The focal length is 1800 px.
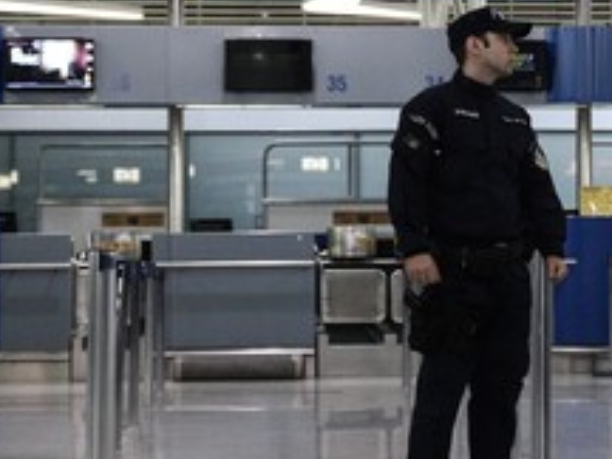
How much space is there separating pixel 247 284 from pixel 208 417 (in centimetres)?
310

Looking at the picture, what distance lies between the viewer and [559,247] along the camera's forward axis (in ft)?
17.4

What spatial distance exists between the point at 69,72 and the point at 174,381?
2.27 metres

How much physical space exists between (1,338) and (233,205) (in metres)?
9.02

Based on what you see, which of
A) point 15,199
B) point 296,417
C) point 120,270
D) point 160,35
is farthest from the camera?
point 15,199

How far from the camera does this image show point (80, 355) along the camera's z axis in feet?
41.5

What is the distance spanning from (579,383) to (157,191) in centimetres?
1024

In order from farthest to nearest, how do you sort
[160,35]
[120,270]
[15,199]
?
1. [15,199]
2. [160,35]
3. [120,270]

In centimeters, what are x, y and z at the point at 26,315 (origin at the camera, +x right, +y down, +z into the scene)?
(-191, 59, 1273)

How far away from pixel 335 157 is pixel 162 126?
2043 mm

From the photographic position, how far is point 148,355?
1073 cm

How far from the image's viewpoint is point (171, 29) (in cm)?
1209

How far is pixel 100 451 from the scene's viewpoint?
6027 millimetres

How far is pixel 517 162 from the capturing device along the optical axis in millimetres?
5173

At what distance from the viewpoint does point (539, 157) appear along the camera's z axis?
5274 millimetres

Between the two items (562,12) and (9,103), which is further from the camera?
(562,12)

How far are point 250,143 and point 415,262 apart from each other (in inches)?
661

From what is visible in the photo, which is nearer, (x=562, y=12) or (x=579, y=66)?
(x=579, y=66)

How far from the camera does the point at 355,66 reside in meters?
12.4

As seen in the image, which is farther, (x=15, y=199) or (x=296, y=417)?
(x=15, y=199)

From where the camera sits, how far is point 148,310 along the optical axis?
417 inches

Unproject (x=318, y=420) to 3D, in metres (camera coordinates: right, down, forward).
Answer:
(0.07, 0.95, 9.10)

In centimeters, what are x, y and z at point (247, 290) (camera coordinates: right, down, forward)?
(-39, 41, 1249)
